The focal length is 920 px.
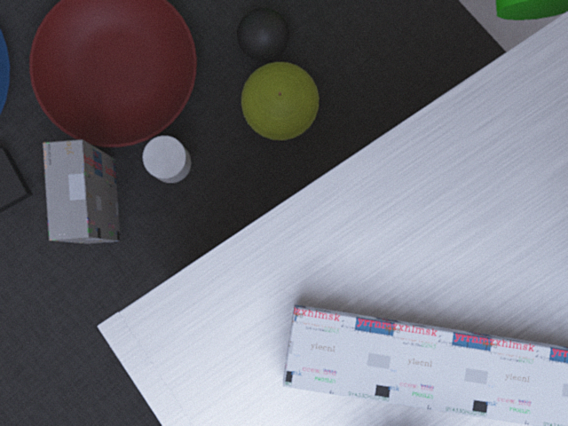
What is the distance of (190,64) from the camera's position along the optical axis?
99.0 centimetres

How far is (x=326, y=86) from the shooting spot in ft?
3.336

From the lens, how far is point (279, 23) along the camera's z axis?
3.182 ft

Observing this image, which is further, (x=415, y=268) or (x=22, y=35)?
(x=22, y=35)

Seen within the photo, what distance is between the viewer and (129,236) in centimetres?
100.8

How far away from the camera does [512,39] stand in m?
1.638

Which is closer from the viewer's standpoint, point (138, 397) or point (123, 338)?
point (123, 338)

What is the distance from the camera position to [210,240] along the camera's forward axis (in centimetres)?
100.8

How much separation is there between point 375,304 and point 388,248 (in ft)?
0.119

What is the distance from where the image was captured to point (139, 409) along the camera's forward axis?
998 mm

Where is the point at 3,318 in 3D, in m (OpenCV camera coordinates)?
(-0.306, 0.115, 1.004)

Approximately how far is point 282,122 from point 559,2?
13.22 inches

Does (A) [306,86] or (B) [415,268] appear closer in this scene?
(B) [415,268]

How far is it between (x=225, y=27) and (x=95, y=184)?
0.815ft

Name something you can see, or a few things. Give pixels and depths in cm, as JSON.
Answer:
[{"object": "cylinder", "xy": [167, 159], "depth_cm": 95.7}, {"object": "bowl", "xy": [113, 68], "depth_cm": 101.4}]

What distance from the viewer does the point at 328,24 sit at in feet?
3.348

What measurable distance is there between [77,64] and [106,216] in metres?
0.190

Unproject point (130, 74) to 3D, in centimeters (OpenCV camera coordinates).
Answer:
(-16.9, -15.2, 101.4)
